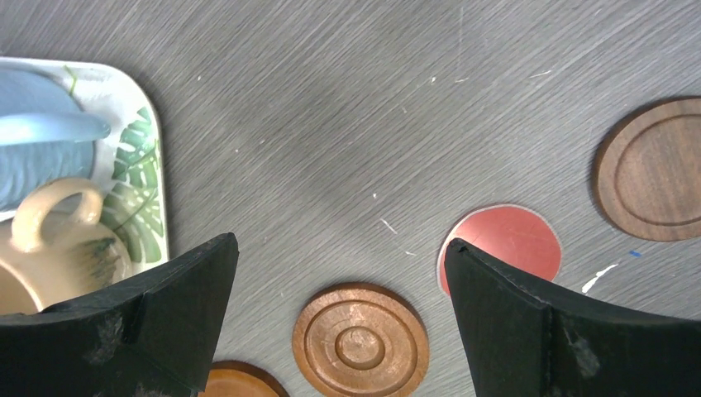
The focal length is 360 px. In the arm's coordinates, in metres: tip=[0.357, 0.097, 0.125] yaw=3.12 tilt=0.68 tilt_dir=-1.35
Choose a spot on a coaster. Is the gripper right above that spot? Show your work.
Coaster: pixel (648, 159)
Spot straight below the gripper: (371, 194)
Gap right in the image ≈ 0.172 m
Gap up in the image ≈ 0.030 m
Image right, in the arm's axes = (cos(yaw), sin(yaw)) = (cos(3.12), sin(3.12)) = (-1.000, 0.022)
Image up, in the arm's axes = (-sin(yaw), cos(yaw)) = (-0.022, -1.000)
Move = gap right × image right + gap up × image up = 0.172 × (-1.000, 0.022) + 0.030 × (-0.022, -1.000) = (-0.173, -0.026) m
Goal = tip + move = (0.357, 0.097) + (-0.173, -0.026) = (0.184, 0.071) m
Distance to move = √((-0.173)² + (-0.026)²) = 0.175 m
Lined up (within 0.02 m)? 0.175 ≥ 0.02, so no
